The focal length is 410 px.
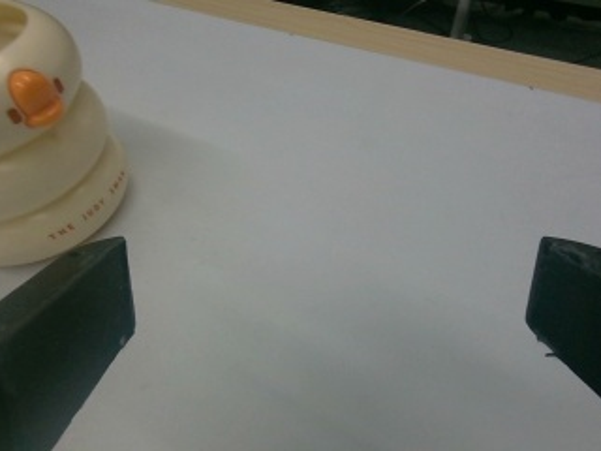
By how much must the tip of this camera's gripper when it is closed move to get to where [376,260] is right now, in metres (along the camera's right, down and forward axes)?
(0.032, 0.011, 0.093)

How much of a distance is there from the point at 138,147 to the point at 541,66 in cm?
33.3

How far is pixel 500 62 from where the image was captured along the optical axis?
355 millimetres

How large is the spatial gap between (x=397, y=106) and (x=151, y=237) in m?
0.19

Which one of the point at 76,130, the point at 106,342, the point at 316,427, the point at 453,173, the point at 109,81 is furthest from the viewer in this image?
the point at 109,81

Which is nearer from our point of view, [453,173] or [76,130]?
[76,130]

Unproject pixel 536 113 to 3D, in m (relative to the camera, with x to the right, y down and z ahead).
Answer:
(0.159, -0.075, 0.278)

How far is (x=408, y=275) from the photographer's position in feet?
0.65

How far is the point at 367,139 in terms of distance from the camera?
0.27 meters

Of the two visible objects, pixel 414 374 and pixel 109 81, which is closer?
pixel 414 374

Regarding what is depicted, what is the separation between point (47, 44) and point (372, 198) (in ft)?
0.56

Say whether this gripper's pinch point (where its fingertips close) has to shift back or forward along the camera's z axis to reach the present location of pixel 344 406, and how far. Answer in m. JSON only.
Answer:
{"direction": "forward", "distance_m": 0.049}

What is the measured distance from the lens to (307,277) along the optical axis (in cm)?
20.0

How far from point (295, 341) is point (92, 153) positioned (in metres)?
0.13

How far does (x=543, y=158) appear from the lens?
24.9 centimetres

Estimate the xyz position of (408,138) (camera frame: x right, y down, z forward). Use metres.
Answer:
(0.069, -0.056, 0.265)

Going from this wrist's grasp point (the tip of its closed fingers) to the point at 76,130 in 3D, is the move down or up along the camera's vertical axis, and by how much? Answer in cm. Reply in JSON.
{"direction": "up", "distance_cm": 5.0}

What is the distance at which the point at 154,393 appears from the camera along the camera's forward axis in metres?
0.17

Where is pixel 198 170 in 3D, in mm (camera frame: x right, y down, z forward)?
(-64, -34, 252)

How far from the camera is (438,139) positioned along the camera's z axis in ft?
0.86

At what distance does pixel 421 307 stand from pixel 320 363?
0.05 metres

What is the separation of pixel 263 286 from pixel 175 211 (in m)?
0.07

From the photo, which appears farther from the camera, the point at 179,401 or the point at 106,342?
the point at 179,401

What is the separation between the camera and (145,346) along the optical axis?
17.9 cm

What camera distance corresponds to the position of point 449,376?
0.17m

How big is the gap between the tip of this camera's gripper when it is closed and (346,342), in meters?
0.08

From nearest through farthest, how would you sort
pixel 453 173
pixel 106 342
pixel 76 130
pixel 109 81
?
pixel 106 342 → pixel 76 130 → pixel 453 173 → pixel 109 81
